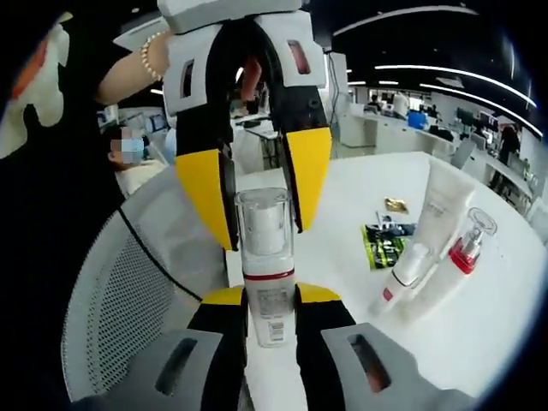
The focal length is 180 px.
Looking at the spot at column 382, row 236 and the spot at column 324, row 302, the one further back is the spot at column 382, row 236.
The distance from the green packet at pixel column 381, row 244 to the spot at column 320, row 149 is 12 in.
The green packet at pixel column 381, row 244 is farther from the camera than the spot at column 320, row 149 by 8 in.
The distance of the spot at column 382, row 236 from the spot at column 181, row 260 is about 15 in.
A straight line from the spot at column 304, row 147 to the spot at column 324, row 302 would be 3 in long.
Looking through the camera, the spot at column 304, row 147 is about 3 in away.
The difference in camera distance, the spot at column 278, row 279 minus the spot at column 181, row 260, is -7 in.
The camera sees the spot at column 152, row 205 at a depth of 10 in.
